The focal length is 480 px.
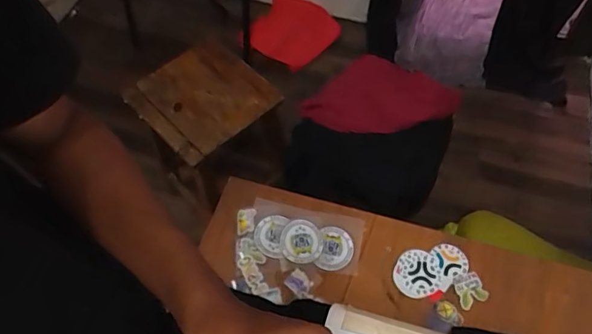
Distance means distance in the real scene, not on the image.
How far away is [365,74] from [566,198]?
1004mm

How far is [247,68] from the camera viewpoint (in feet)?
4.421

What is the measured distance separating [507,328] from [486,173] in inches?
48.44

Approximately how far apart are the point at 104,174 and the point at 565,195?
176.4cm

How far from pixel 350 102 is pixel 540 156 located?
1021mm

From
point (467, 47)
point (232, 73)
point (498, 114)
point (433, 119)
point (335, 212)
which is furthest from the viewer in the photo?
point (467, 47)

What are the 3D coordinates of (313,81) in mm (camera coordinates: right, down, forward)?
(76, -365, 2058)

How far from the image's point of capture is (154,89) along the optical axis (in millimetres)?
1275

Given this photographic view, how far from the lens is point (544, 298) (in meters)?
0.686

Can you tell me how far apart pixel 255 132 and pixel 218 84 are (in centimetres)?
26.3

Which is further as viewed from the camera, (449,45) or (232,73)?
(449,45)

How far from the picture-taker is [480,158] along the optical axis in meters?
1.823

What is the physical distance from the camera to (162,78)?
1297 mm

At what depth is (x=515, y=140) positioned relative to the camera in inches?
72.91

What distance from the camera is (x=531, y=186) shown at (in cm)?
177.9

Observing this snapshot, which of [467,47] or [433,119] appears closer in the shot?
[433,119]

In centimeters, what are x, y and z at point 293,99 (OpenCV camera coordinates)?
(-0.9, -29.2, 207.5)

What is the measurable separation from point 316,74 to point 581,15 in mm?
1140

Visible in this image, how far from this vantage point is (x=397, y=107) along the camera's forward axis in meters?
1.159

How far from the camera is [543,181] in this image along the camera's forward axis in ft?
5.827

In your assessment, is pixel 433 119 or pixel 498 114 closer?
pixel 433 119

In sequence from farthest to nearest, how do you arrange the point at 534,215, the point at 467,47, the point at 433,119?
the point at 467,47
the point at 534,215
the point at 433,119

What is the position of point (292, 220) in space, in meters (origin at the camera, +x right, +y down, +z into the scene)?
(-0.006, 0.083, 0.754)
